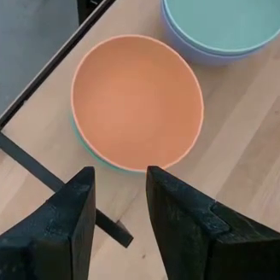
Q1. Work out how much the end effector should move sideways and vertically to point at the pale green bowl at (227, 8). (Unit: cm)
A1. right: 16.4, up: 8.3

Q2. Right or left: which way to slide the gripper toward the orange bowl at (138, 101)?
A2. right

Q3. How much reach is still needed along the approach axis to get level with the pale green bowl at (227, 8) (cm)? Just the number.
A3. 31.3

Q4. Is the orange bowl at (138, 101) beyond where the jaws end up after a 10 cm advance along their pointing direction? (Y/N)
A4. Y

